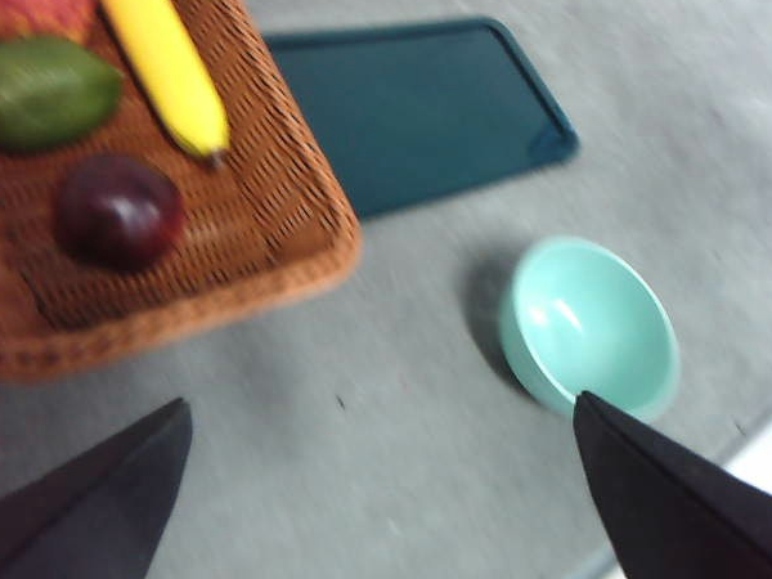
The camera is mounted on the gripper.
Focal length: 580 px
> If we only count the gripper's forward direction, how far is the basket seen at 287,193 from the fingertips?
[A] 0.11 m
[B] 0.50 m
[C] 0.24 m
[C] 0.24 m
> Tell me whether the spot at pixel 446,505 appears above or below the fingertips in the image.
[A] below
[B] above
[A] below
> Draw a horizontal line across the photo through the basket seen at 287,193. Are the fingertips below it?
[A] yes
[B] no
[A] yes
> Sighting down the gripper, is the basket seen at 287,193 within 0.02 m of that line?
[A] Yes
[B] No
[B] No
